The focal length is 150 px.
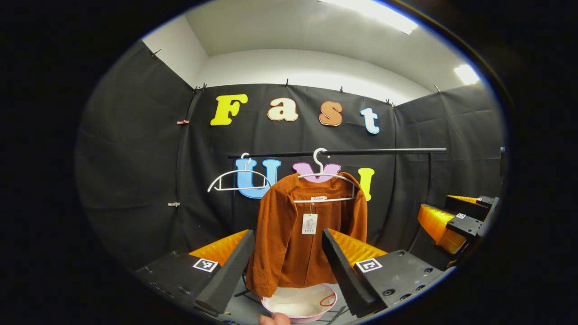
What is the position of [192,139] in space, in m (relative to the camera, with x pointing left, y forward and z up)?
(0.768, 0.957, 0.236)

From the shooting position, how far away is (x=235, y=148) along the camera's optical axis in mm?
997

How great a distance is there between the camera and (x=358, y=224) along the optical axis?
0.44 m

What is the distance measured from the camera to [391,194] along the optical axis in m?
1.05

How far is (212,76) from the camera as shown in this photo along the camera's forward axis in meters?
1.09

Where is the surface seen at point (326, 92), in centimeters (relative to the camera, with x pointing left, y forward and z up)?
(-34.1, 110.3, 73.1)

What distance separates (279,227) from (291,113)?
940 millimetres

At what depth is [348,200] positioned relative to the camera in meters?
0.49

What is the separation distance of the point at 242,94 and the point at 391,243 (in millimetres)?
2051

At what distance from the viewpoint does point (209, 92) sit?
39.90 inches

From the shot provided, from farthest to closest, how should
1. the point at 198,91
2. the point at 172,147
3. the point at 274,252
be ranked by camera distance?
the point at 198,91 → the point at 172,147 → the point at 274,252

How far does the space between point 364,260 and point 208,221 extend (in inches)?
46.31

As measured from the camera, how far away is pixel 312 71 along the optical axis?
1.20m

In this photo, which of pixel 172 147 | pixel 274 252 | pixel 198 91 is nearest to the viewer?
pixel 274 252

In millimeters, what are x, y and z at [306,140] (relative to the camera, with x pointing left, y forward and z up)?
(-138, 1055, 208)

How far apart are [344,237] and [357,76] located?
72.08 inches

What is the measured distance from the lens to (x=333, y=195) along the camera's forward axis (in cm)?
49.1

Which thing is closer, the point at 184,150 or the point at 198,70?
the point at 184,150

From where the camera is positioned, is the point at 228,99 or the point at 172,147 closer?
the point at 172,147

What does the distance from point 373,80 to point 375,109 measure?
611 mm

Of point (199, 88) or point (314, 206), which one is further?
point (199, 88)

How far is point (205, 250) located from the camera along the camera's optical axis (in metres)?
0.09

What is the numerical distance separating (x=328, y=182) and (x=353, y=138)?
76.7 cm
